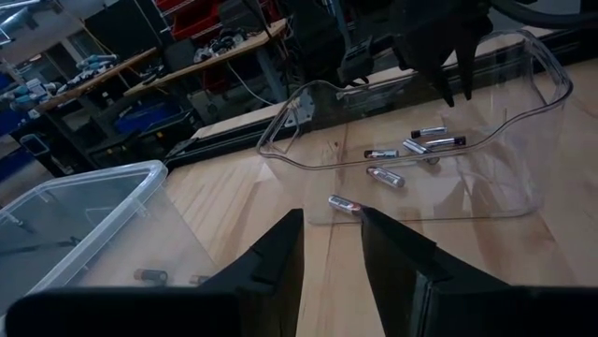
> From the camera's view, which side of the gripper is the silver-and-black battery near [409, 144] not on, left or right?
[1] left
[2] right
1
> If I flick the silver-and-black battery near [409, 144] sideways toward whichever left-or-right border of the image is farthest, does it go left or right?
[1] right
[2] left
2
